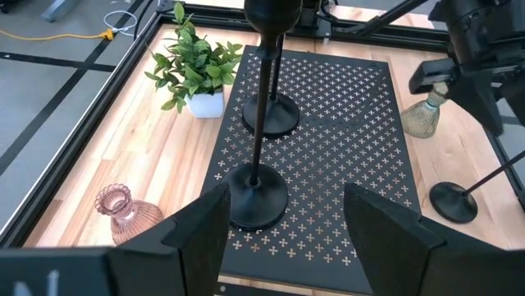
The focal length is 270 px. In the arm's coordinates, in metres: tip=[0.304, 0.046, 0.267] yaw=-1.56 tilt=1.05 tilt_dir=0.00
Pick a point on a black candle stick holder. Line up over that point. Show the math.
Black candle stick holder: pixel (281, 122)
Spot straight below the gripper: (273, 283)
Error right in the image: about 0.012 m
Error up in the image: about 0.162 m
Image right, in the arm's axes = (cos(yaw), sin(yaw)) = (cos(-1.56), sin(-1.56)) = (0.011, -1.000)
Image up, in the arm's axes = (-sin(yaw), cos(yaw)) = (1.000, 0.011)
Move = error right * image right + error up * image up = 0.012 * (0.011, -1.000) + 0.162 * (1.000, 0.011) = (0.162, -0.010) m
Target = tip + move = (0.304, 0.046) + (0.162, -0.010) = (0.466, 0.036) m
Distance to move = sqrt(0.162^2 + (-0.010)^2) = 0.162 m
Lined up before moving (within 0.02 m)? 0.162 >= 0.02, so no
